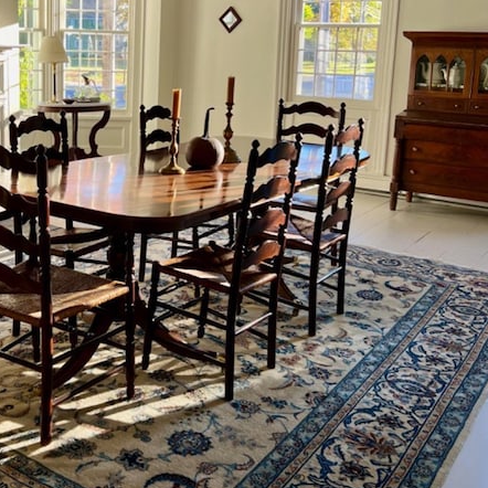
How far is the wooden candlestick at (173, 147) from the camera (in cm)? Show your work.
Opposite edges: (172, 121), (177, 175)
Physical span ≈ 27.3 cm
Apparent span = sqrt((177 - 172)^2 + (175 - 121)^2) = 54 px
Focal length ≈ 680 px
Depth = focal length * physical span / apparent span = 680 * 27.3 / 54 = 343.8 cm
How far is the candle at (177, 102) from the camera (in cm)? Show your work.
Opposite edges: (177, 88), (175, 120)
Physical span ≈ 15.4 cm
Apparent span = sqrt((177 - 175)^2 + (120 - 88)^2) = 32 px
Depth = focal length * physical span / apparent span = 680 * 15.4 / 32 = 327.2 cm
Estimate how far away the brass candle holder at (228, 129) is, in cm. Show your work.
Opposite edges: (231, 95), (231, 164)
Physical span ≈ 40.0 cm
Apparent span = 164 - 95 = 69 px
Depth = focal length * physical span / apparent span = 680 * 40.0 / 69 = 394.2 cm
